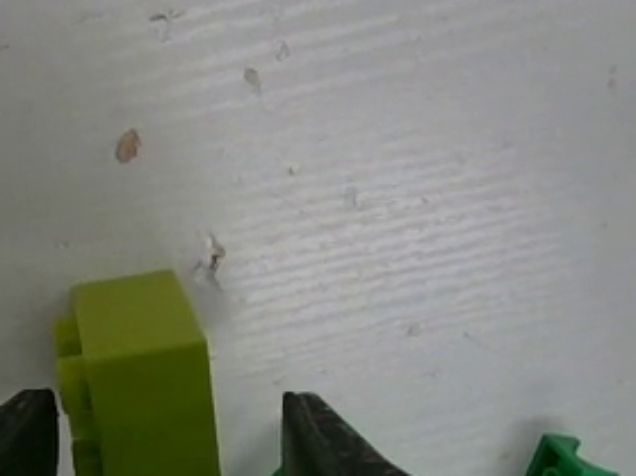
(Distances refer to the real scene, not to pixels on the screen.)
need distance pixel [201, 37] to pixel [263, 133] It comes to 20 millimetres.
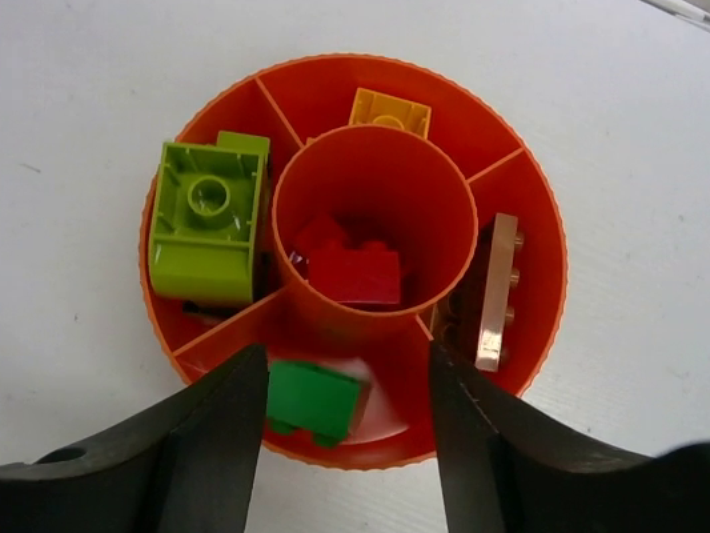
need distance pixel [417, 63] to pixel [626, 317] It comes to 192 millimetres.
